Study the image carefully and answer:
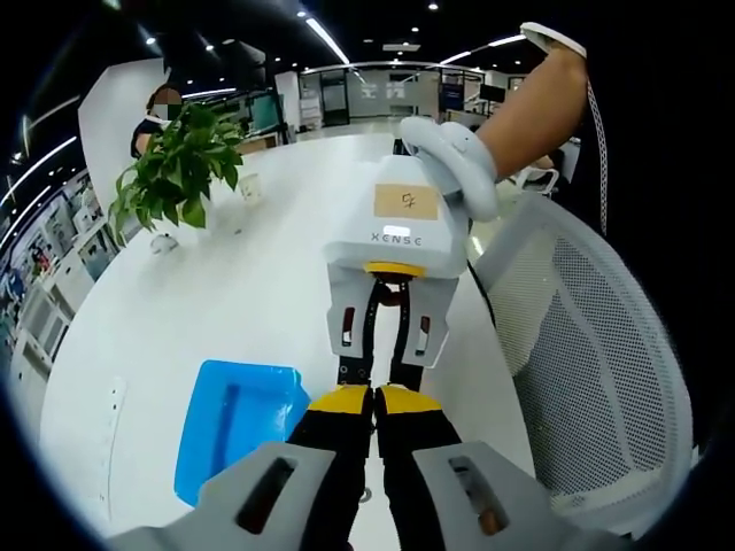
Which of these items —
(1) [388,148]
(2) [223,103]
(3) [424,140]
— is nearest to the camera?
(3) [424,140]

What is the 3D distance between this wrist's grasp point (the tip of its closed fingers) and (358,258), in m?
0.068

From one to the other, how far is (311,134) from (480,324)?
6.035 meters

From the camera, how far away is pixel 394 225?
0.294 ft

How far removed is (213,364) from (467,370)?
285mm

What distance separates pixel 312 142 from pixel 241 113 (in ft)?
16.662

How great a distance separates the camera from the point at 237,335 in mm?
299

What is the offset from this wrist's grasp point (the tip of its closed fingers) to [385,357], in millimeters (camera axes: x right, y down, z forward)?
(12, 37, 155)

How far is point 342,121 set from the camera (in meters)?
5.433

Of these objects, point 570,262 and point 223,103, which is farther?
point 223,103

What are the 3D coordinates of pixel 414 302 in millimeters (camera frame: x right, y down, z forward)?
(27, 17, 151)

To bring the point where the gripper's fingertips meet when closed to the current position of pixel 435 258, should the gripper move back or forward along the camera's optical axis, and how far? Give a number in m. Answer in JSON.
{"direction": "back", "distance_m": 0.025}

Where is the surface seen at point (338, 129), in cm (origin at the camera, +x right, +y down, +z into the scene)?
(-82.4, -359.8, 512.4)

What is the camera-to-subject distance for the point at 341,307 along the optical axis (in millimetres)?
160

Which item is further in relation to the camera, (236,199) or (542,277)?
(236,199)

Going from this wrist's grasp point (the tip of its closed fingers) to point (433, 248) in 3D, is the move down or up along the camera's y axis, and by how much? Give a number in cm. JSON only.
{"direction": "up", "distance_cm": 6.9}

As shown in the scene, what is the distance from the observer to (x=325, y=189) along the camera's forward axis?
66.1 centimetres

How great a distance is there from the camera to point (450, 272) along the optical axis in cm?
10.2

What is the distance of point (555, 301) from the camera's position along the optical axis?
24.3 cm

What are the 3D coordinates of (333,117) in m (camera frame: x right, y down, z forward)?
(-1.009, -4.180, 5.362)

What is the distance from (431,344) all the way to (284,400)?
0.593 ft

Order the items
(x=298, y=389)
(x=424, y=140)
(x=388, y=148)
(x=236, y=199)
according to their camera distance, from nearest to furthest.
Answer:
(x=424, y=140) < (x=298, y=389) < (x=236, y=199) < (x=388, y=148)

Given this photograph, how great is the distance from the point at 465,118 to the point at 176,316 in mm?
5309

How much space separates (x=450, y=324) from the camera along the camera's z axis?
0.297m

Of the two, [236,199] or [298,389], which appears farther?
[236,199]

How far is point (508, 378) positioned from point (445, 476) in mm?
244

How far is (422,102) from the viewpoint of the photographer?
490.4 centimetres
